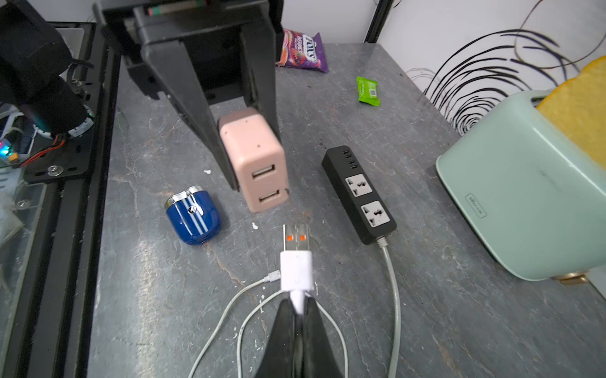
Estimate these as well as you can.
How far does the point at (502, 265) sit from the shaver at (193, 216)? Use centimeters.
The distance is about 45.9 cm.
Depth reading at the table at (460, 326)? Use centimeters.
Roughly 28.6 cm.
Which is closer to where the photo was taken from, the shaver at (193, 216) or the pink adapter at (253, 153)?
Looks like the pink adapter.
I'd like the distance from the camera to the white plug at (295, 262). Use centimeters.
Close to 9.3 cm.
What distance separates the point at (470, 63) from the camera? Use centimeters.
Depth: 49.0 cm.
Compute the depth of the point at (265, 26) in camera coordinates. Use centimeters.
12.1 cm or so.
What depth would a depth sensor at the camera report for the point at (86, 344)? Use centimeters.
About 22.0 cm.
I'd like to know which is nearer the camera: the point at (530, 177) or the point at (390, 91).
The nearer one is the point at (530, 177).
